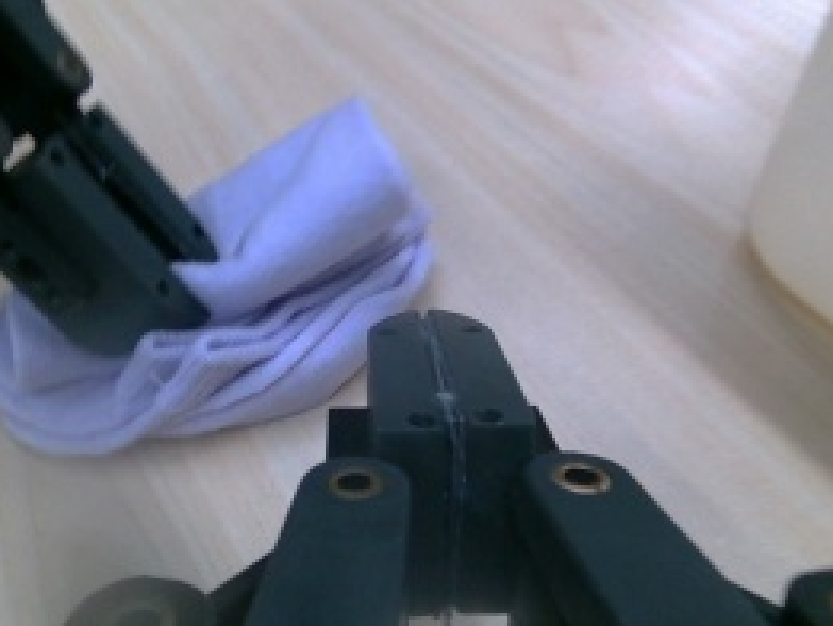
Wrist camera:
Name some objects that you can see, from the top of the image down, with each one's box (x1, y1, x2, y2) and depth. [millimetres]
1. round metal object: [54, 48, 89, 83]; 118 mm
2. round metal object: [552, 463, 613, 495]; 72 mm
3. round metal object: [329, 466, 383, 501]; 70 mm

